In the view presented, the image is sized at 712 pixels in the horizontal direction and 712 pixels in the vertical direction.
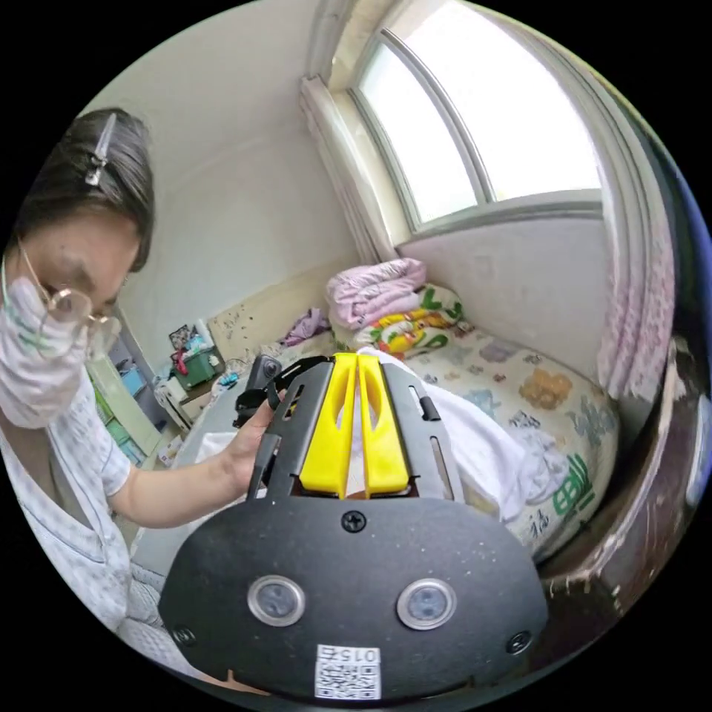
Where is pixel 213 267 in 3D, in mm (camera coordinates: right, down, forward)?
(-1536, -1027, 1870)

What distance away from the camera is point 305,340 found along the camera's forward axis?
1882mm

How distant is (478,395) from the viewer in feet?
2.10

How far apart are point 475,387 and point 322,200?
7.144 feet

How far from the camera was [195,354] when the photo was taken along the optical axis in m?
2.05

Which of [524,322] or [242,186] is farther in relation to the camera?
[242,186]

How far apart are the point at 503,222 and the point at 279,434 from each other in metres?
1.00

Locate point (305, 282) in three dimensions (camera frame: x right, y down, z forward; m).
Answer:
(-0.506, -0.811, 2.062)

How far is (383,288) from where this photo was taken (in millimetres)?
988

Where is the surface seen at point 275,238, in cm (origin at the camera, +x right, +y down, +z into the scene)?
(-80.5, -125.8, 185.9)

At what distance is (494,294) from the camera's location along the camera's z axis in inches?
33.28

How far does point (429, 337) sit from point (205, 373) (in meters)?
2.47

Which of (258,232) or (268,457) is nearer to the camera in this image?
(268,457)

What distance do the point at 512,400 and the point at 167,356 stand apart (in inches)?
135.54

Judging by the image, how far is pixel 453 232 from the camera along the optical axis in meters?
0.90

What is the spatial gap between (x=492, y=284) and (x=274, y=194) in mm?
2171

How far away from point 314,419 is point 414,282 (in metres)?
1.13

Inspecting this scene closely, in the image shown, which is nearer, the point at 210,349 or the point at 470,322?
the point at 470,322

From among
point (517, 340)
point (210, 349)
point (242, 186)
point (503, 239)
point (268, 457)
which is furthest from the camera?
point (210, 349)

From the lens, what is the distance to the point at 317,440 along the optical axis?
0.07m

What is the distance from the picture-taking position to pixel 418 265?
105.2 centimetres

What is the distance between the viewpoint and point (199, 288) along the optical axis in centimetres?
191.6

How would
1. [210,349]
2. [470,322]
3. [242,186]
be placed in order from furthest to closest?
1. [210,349]
2. [242,186]
3. [470,322]
